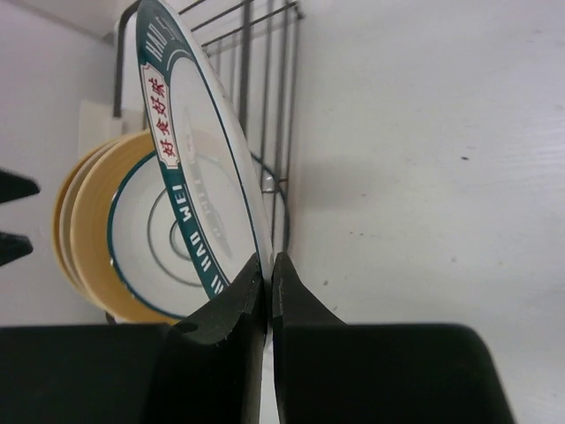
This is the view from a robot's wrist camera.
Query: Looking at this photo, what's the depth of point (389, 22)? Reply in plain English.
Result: In this image, the depth of point (389, 22) is roughly 32.0 cm.
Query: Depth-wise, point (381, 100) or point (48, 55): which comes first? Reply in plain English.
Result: Weighing point (381, 100) against point (48, 55) for camera distance, the nearer is point (381, 100).
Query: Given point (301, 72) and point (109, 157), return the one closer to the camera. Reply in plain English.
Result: Of point (301, 72) and point (109, 157), the shallower in depth is point (109, 157).
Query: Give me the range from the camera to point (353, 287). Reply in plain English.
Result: Looking through the camera, point (353, 287) is about 33.7 cm away.
